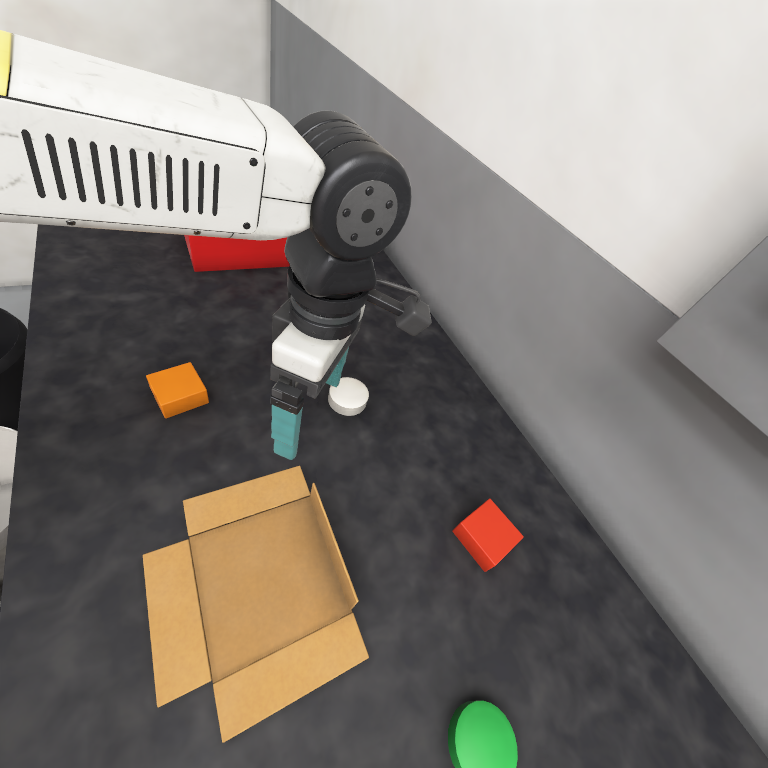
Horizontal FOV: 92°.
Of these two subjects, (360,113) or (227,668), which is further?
(360,113)

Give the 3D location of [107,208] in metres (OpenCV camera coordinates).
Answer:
(-0.131, -0.083, 0.176)

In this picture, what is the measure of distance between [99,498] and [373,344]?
0.514 meters

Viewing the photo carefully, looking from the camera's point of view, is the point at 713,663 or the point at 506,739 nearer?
the point at 506,739

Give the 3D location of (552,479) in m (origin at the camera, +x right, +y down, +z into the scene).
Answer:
(0.301, 0.171, 0.665)

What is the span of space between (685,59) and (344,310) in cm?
49.6

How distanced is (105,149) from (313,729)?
51.3 cm

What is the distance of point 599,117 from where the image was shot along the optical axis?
0.509m

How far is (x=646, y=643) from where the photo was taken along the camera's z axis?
0.520m

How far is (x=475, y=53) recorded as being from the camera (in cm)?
66.7

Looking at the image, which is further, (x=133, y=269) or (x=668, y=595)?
(x=133, y=269)

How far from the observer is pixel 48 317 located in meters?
0.637

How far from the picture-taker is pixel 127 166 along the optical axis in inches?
6.62

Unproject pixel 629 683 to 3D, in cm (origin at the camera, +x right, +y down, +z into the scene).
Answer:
(31.8, 38.8, 48.2)

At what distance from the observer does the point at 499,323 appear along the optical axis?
0.743 m

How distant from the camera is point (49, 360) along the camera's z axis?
586mm

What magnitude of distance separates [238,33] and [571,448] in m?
1.971

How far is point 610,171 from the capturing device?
20.09 inches

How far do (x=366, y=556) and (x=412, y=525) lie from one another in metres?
0.083

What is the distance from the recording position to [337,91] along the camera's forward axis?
1.139 meters

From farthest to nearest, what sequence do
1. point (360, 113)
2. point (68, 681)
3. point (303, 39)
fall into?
point (303, 39) > point (360, 113) > point (68, 681)

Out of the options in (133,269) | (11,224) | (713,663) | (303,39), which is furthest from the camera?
(11,224)

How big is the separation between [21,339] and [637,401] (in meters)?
1.618
